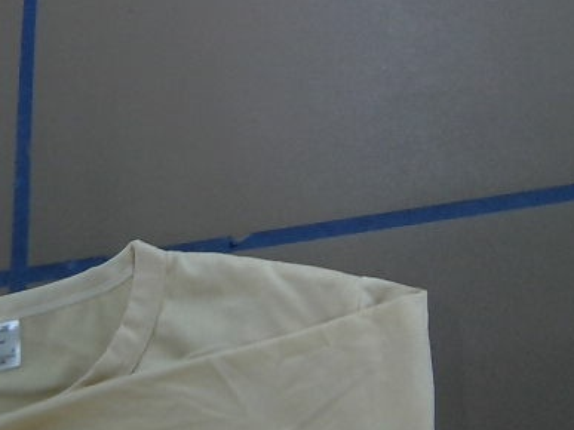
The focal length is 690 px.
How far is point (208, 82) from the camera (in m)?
0.456
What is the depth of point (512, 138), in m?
0.417
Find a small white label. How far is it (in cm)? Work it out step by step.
Pixel: (2, 337)
Endpoints: (0, 323), (0, 371)
Size in pixels = 371 − 323 = 48 px
True size ≈ 2.5 cm
Depth = focal length × true size ÷ size in pixels = 690 × 2.5 ÷ 48 = 35.9 cm
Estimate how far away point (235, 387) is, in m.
0.360
